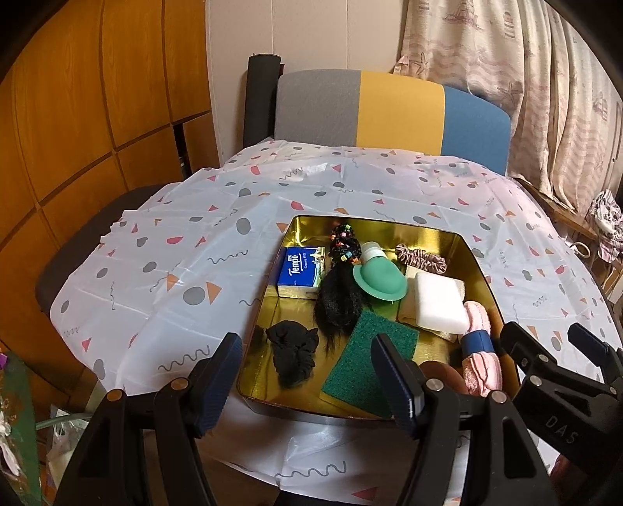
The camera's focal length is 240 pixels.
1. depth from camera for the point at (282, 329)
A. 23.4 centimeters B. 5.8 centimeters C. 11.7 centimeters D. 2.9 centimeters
A
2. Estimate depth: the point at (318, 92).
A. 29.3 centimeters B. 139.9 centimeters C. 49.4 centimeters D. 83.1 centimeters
D
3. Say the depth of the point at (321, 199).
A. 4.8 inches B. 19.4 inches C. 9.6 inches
B
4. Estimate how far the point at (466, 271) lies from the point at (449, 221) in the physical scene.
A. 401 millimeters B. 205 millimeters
B
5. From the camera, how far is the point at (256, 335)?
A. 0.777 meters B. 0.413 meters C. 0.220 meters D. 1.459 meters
C
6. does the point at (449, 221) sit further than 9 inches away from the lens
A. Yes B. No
A
